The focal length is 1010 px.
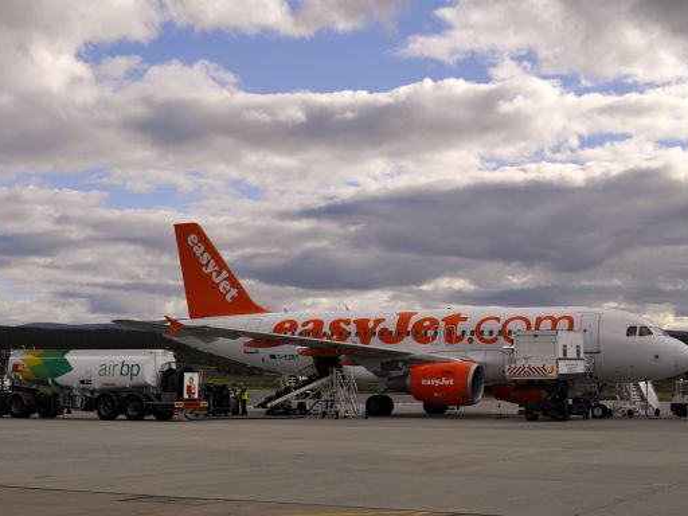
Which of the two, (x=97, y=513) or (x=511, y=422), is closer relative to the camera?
(x=97, y=513)

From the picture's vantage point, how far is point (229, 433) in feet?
95.6

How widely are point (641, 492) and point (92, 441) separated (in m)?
15.2

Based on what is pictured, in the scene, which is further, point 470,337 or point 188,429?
point 470,337

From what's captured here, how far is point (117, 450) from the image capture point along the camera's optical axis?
74.7 ft

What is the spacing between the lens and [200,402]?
38826 millimetres

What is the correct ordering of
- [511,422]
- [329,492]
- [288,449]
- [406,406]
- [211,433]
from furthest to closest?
1. [406,406]
2. [511,422]
3. [211,433]
4. [288,449]
5. [329,492]

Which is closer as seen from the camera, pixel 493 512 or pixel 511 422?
pixel 493 512

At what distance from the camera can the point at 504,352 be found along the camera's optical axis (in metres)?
40.4

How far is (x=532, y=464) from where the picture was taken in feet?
63.5

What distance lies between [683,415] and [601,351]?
4677 millimetres

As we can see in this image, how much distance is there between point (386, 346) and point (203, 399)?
28.1 feet

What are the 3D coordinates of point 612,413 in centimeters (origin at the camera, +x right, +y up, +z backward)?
(1114, -645, -4195)

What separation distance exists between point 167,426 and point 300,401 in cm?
1017

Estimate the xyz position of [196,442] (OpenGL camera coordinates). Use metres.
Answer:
(-3.65, -4.59, -25.18)

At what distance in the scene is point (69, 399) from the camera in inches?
1584

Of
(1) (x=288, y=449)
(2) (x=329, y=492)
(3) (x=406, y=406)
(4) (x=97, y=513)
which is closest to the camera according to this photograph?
(4) (x=97, y=513)

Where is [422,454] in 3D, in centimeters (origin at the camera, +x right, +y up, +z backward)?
(169, -422, -2168)

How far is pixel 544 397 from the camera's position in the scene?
1551 inches

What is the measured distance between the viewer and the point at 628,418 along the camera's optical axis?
4020 centimetres

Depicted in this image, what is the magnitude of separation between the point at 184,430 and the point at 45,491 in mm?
15264

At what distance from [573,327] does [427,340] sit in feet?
20.8

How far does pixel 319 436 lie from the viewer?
91.7 feet
